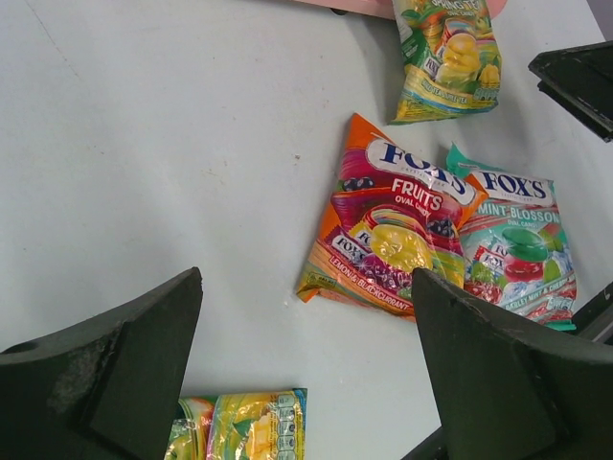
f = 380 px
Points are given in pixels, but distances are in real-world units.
- point-to-point distance the spot at pixel (x=177, y=100)–the spot at pixel (x=500, y=430): 27.3 cm
- depth reading for the spot at pixel (x=497, y=183): 34.1 cm
- estimated depth of the spot at pixel (x=500, y=430): 8.1 cm
- nearest to cam (the spot at pixel (x=435, y=313)|the spot at pixel (x=214, y=242)): The spot at pixel (x=435, y=313)
- camera-to-spot at pixel (x=177, y=100) distance: 27.1 cm
- the spot at pixel (x=531, y=424) z distance from camera: 7.0 cm
